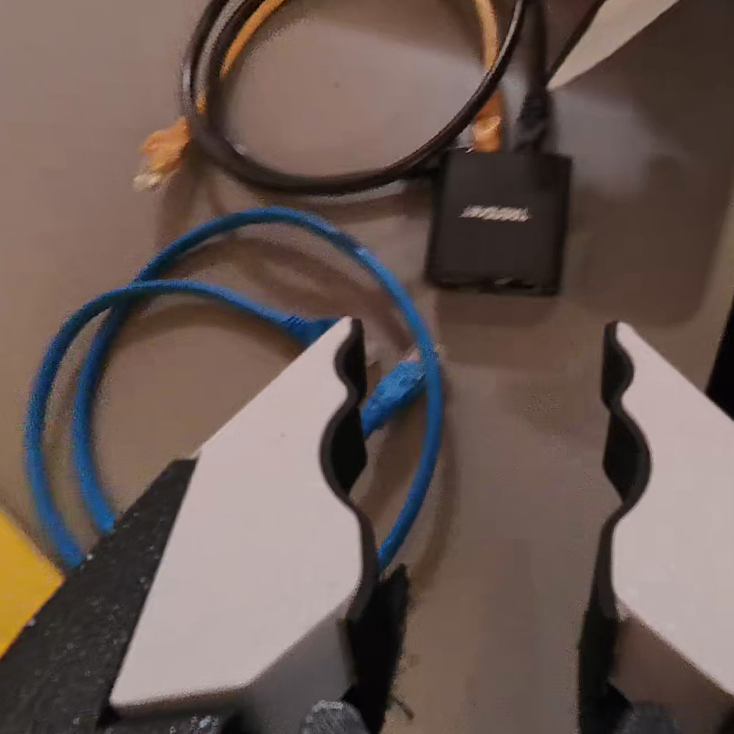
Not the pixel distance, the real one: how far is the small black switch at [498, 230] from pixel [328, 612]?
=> ~186 mm
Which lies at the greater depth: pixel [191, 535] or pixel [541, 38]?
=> pixel [541, 38]
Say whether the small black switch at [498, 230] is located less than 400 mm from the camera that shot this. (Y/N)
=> Y
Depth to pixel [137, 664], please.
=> ~69 mm
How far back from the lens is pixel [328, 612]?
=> ~70 mm
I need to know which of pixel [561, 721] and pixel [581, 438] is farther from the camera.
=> pixel [561, 721]
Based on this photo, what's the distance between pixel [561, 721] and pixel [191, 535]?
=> ~179 mm
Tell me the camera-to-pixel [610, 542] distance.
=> ~73 mm
